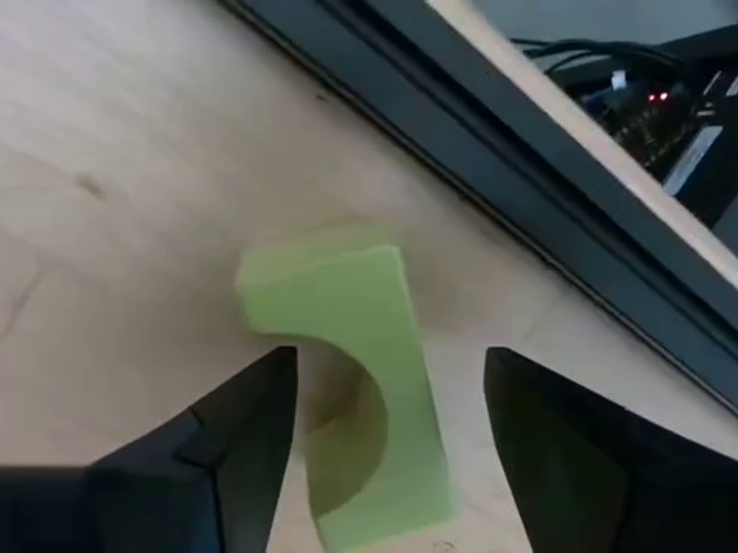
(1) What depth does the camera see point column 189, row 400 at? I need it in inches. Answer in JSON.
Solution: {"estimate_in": 4.6}
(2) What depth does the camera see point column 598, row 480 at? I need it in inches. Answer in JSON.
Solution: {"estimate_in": 2.6}
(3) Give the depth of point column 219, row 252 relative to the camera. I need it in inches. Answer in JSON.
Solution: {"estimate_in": 4.2}
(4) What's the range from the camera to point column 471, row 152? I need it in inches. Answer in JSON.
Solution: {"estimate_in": 3.7}
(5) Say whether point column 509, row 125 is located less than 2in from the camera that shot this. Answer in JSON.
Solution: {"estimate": false}
